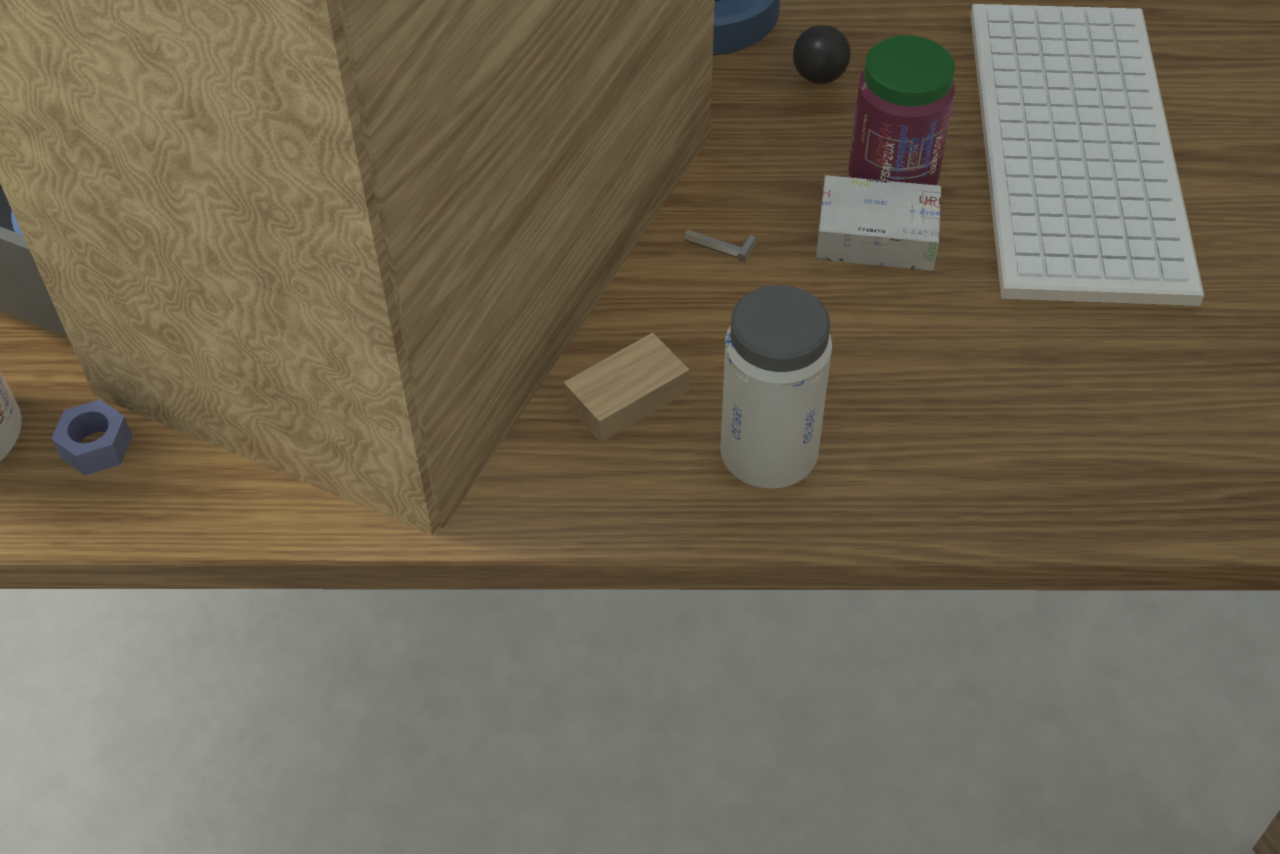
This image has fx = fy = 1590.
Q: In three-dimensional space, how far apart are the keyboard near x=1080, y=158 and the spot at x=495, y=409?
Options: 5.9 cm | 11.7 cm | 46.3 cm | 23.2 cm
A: 46.3 cm
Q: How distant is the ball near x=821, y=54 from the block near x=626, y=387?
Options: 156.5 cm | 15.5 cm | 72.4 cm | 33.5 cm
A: 33.5 cm
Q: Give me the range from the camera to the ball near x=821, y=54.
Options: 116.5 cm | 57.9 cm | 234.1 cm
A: 116.5 cm
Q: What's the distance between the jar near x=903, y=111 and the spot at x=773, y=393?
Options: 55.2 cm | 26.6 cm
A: 26.6 cm
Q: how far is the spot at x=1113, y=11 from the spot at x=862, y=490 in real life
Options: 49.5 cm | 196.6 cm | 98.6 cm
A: 49.5 cm
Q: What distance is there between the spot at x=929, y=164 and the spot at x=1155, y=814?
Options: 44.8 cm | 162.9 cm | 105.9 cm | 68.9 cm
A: 105.9 cm
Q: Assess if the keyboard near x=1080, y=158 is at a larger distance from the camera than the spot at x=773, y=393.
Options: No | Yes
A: Yes
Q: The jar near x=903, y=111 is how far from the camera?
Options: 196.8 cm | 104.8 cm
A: 104.8 cm
